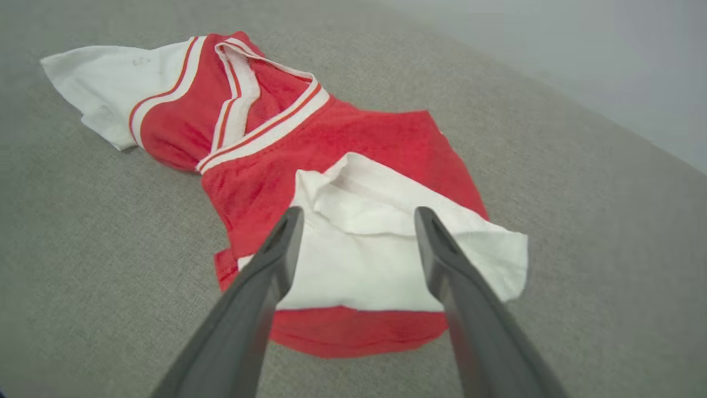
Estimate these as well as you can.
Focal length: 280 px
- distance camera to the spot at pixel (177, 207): 7.9 in.
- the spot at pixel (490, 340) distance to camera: 2.4 in.
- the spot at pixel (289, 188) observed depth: 6.3 in.
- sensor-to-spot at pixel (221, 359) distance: 2.3 in.
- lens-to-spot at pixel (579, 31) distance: 15.7 in.
